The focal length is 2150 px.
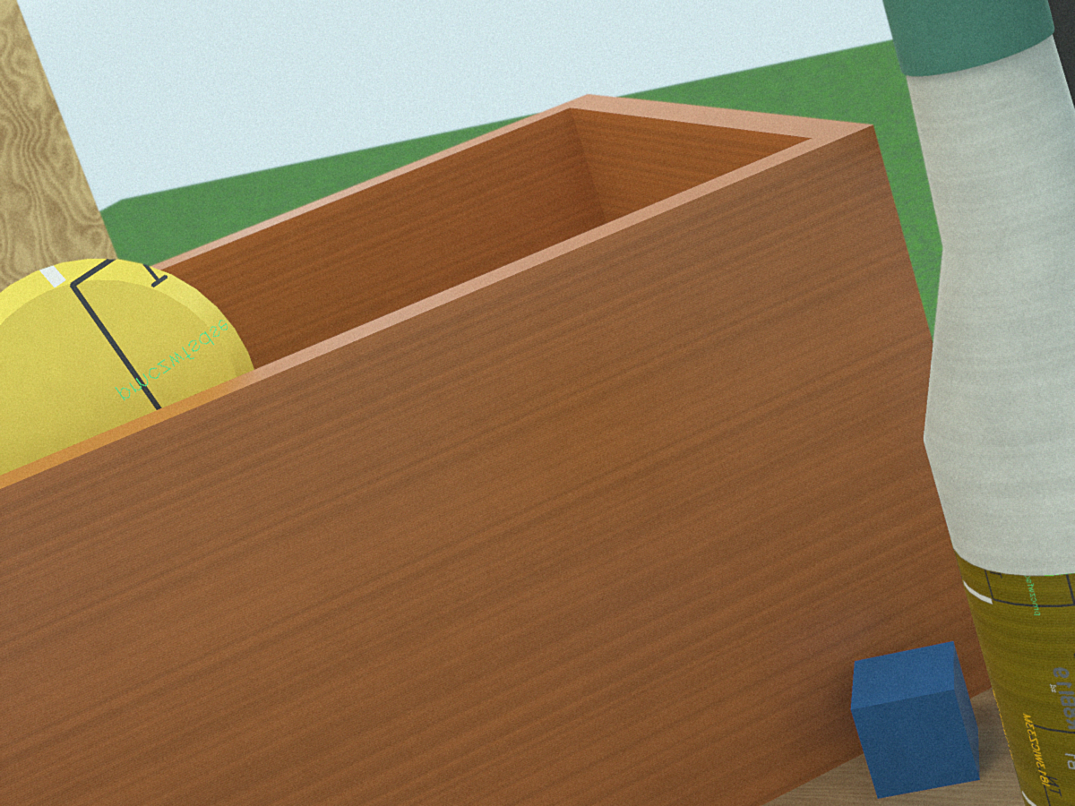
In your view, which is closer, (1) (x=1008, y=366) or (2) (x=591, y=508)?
(1) (x=1008, y=366)

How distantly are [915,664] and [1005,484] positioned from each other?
0.186 meters

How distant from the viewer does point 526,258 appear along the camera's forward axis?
56.4 cm

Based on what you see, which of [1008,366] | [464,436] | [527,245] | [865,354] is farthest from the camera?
[527,245]

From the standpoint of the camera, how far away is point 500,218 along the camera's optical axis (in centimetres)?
74.8

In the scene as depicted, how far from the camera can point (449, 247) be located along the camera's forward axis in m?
0.743

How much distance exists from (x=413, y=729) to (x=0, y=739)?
0.106 m

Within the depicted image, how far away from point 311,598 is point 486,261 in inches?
9.00

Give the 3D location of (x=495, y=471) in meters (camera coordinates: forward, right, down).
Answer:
(0.560, -0.011, 0.018)

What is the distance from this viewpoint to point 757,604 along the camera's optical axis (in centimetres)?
59.5

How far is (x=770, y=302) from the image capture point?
580 millimetres

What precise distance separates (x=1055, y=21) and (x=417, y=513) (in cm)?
20.1

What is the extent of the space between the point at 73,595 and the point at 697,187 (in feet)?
0.641

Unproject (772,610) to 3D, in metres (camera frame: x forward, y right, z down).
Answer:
(0.597, 0.065, 0.058)

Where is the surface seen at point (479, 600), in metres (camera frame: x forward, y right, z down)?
(0.564, -0.015, 0.052)

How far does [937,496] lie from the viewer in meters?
0.611

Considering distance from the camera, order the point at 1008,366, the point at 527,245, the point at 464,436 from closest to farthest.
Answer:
the point at 1008,366
the point at 464,436
the point at 527,245

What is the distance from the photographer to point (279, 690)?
0.548 metres

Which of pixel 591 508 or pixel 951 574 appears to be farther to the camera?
pixel 951 574

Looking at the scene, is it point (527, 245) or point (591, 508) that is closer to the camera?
point (591, 508)

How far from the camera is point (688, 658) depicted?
59.0 centimetres

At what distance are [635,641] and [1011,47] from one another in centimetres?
23.2

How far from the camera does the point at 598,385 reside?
566 mm
